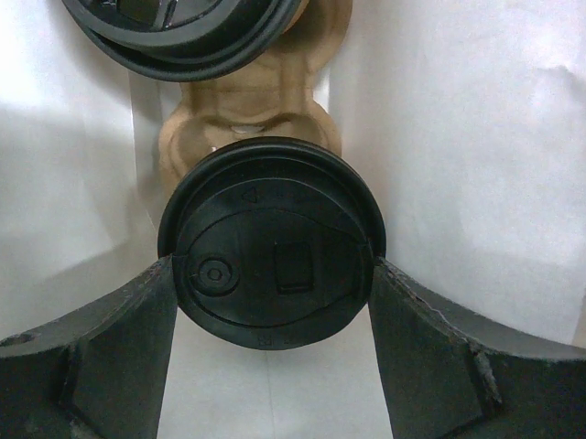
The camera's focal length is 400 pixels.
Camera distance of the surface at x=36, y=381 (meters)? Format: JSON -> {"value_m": 0.058}
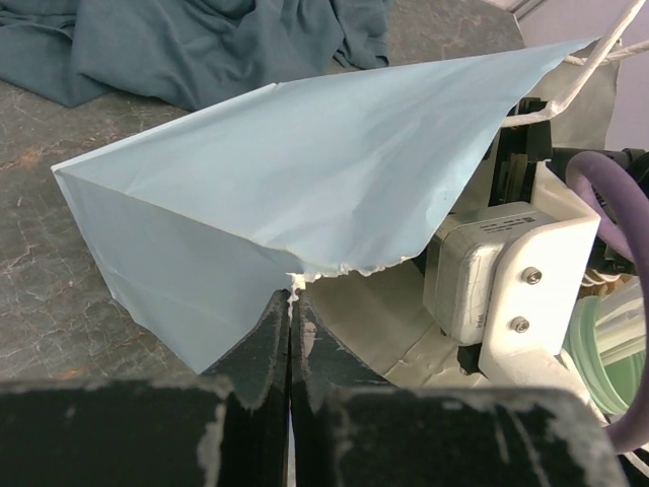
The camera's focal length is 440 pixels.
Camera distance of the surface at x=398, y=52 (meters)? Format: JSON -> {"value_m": 0.631}
